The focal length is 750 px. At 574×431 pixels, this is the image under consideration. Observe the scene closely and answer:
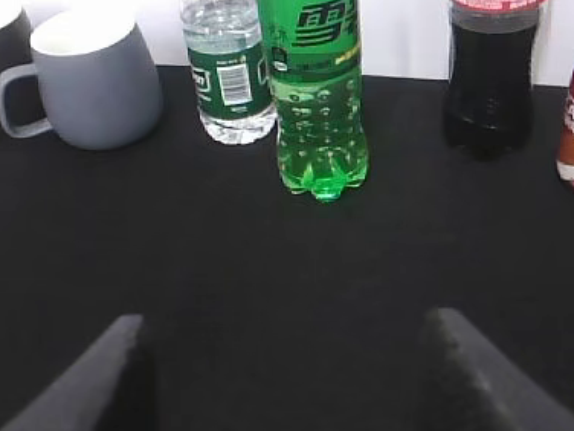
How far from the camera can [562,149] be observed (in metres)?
0.459

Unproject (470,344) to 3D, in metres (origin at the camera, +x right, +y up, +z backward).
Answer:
(0.025, -0.018, -0.103)

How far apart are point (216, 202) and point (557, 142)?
0.231m

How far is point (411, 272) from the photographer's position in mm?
423

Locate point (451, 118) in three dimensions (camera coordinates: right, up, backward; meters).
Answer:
(0.112, 0.066, -0.508)

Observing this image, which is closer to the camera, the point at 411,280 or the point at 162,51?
the point at 411,280

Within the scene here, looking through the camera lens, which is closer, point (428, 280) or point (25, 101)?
point (428, 280)

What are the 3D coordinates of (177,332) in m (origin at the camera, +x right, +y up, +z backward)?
(-0.060, -0.064, -0.413)

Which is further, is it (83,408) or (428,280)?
(428,280)

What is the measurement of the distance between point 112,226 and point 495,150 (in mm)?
259

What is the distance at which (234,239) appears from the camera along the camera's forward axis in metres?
0.466

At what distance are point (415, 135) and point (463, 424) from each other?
1.449 ft

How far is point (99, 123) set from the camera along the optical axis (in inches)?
21.38

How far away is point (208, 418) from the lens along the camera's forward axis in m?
0.368

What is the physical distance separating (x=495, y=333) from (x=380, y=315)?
6.0 centimetres

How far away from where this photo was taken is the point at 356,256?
0.440m

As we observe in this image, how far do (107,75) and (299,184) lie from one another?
0.160 metres

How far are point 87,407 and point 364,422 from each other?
280 millimetres

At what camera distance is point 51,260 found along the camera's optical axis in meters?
0.473

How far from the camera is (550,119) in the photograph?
521 mm

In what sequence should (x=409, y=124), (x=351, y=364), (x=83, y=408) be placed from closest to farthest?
(x=83, y=408) → (x=351, y=364) → (x=409, y=124)

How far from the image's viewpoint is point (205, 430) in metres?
0.363

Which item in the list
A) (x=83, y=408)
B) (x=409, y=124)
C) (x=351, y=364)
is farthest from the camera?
(x=409, y=124)
